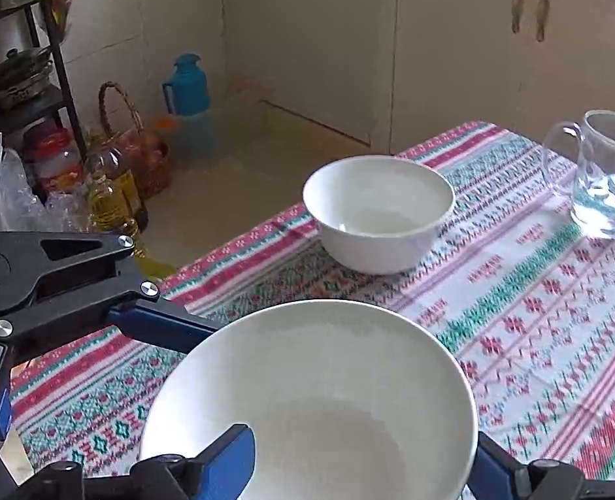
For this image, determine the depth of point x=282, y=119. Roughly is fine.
1.74 m.
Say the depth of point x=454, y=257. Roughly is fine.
0.38 m.
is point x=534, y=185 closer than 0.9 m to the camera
Yes.
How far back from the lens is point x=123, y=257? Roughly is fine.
0.20 m.
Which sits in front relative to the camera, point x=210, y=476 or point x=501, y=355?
Point x=210, y=476.
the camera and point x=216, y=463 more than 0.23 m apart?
No.
